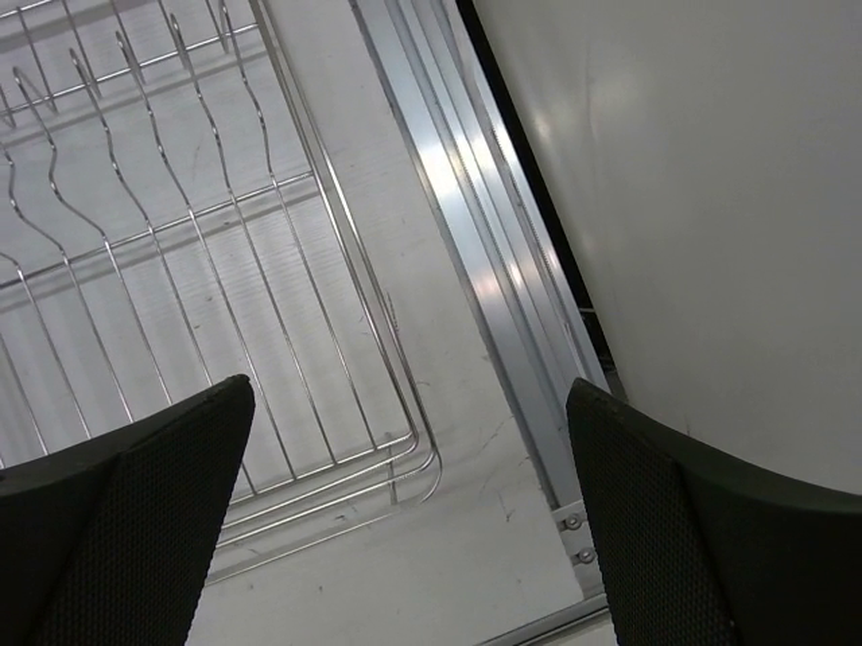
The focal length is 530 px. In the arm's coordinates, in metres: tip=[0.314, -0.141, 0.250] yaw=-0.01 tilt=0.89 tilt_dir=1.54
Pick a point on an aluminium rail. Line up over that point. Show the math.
Aluminium rail: pixel (499, 269)
Spot straight below the gripper: (411, 355)
Offset right in the picture ≈ 0.066 m
Offset up in the picture ≈ 0.066 m
Picture right, in the arm's axes = (cos(yaw), sin(yaw)) = (cos(-0.01), sin(-0.01)) = (1.000, -0.010)
Picture up, in the arm's axes = (-sin(yaw), cos(yaw)) = (0.010, 1.000)
Move = offset right · picture right + offset up · picture up = 0.066 · (1.000, -0.010) + 0.066 · (0.010, 1.000) = (0.067, 0.065) m
Goal = tip + move = (0.314, -0.141) + (0.067, 0.065) = (0.381, -0.076) m
Length of the move = √(0.067² + 0.065²) = 0.093 m
Lined up before moving (within 0.02 m)? 0.093 ≥ 0.02, so no
